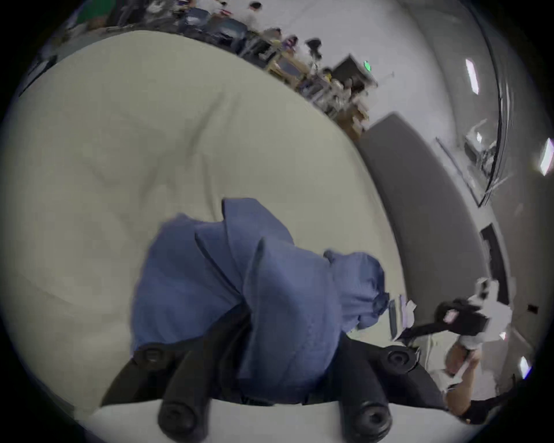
Work out how far the point at (362, 115) is from the point at (406, 202). I need it in cm. Roughly is fine. Number only. Answer: 569
Checking: how far is the point at (347, 123) from the point at (274, 118), in cm? Roughly is fine. Number only. Answer: 535
How far off is the point at (376, 171) from the sheet at (150, 135), in cm? Roughly is fine. Number only. Answer: 122
Which one is less deep in the scene, the sheet at (150, 135) or the point at (362, 115)? Answer: sheet at (150, 135)
Seen from the camera, which is farther off, the point at (406, 202) or the point at (354, 131)? Answer: point at (354, 131)
Work out how far the point at (376, 171) is from the camera's viewpoint. I need it in cm. Roughly is fine. Number only. Answer: 98
Find which of the point at (192, 145) and the point at (347, 123) lies farther from the camera. Answer: point at (347, 123)
